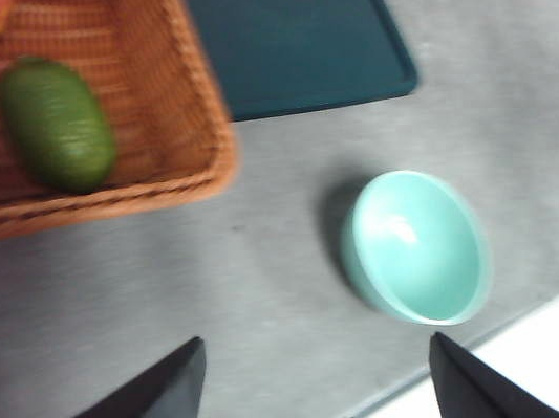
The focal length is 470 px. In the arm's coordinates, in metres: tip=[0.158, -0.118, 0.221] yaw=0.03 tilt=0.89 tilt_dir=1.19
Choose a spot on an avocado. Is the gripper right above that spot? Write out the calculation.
Avocado: pixel (57, 125)
Where the gripper would land: (176, 411)
Gap right in the image ≈ -0.090 m
Gap up in the image ≈ 0.136 m
Image right, in the arm's axes = (cos(yaw), sin(yaw)) = (cos(0.03), sin(0.03)) = (1.000, 0.030)
Image up, in the arm's axes = (-sin(yaw), cos(yaw)) = (-0.030, 1.000)
Move = gap right × image right + gap up × image up = -0.090 × (1.000, 0.030) + 0.136 × (-0.030, 1.000) = (-0.094, 0.133) m
New position = tip + move = (0.158, -0.118) + (-0.094, 0.133) = (0.064, 0.015) m
Length of the move = √((-0.094)² + 0.133²) = 0.163 m
Lined up (within 0.02 m)? 0.163 ≥ 0.02, so no
